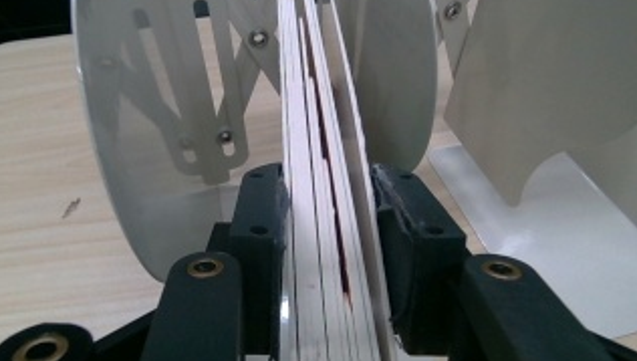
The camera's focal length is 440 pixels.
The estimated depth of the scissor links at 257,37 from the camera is 20.7 cm.
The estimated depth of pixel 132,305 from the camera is 21.3 cm.
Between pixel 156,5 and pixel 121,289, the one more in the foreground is pixel 156,5.
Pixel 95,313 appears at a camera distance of 20.9 cm.
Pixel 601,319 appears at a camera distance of 21.2 cm.
